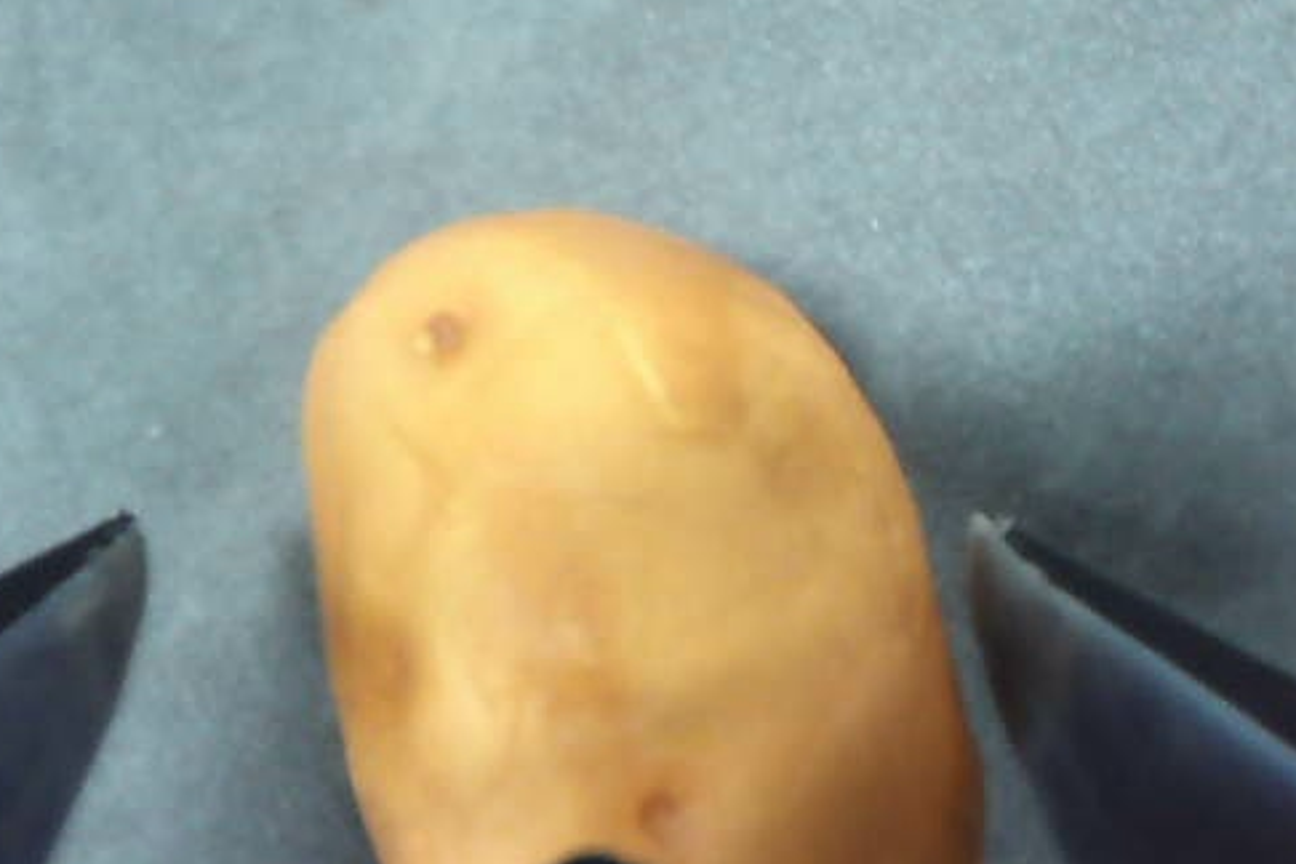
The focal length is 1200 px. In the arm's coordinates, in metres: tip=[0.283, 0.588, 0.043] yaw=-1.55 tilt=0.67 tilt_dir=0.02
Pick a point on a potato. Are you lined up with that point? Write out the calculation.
Potato: at (625, 588)
Spot straight below the gripper: (577, 545)
Gap right in the image ≈ 0.004 m
Gap up in the image ≈ -0.006 m
Image right, in the arm's axes = (cos(yaw), sin(yaw)) = (cos(-1.55), sin(-1.55)) = (0.021, -1.000)
Image up, in the arm's axes = (-sin(yaw), cos(yaw)) = (1.000, 0.021)
Move = gap right × image right + gap up × image up = 0.004 × (0.021, -1.000) + (-0.006) × (1.000, 0.021) = (-0.006, -0.004) m
Goal = tip + move = (0.283, 0.588) + (-0.006, -0.004) = (0.277, 0.584) m
Length of the move = √((-0.006)² + (-0.004)²) = 0.007 m
Lined up (within 0.02 m)? 0.007 < 0.02, so yes
